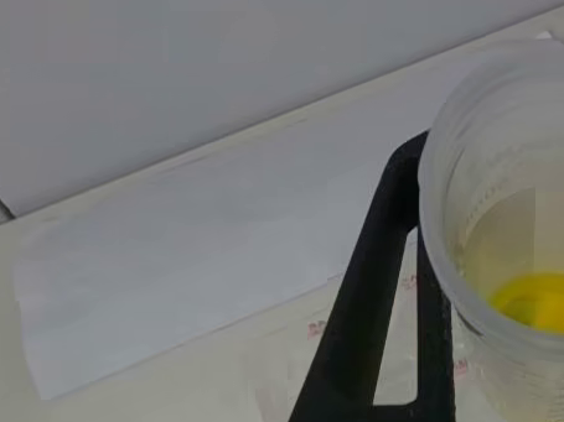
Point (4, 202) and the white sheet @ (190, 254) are 10.8 centimeters apart.
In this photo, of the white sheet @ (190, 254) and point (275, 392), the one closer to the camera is point (275, 392).
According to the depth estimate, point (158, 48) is 40.6 centimeters from the camera.
